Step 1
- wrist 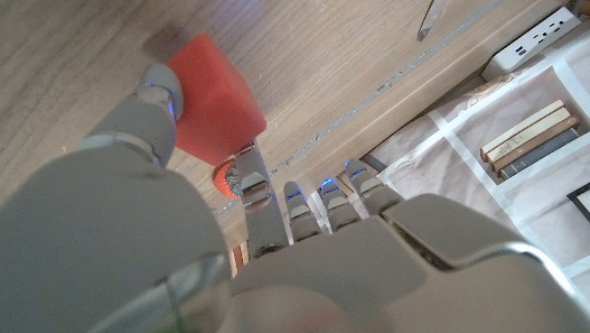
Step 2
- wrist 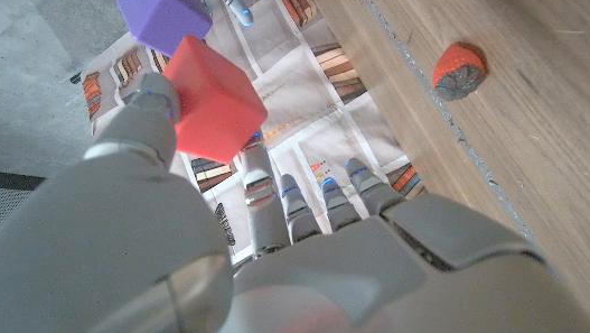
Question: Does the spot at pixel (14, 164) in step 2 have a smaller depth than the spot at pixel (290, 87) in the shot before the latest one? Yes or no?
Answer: No.

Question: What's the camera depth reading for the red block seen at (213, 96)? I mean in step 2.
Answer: Approx. 5 inches.

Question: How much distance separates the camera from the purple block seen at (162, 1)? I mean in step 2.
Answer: Approx. 6 inches.

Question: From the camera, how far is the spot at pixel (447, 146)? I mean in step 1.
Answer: Approx. 20 inches.

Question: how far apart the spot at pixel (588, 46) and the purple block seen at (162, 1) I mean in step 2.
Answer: Approx. 10 inches.

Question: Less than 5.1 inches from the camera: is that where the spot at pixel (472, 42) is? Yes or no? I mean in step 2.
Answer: No.

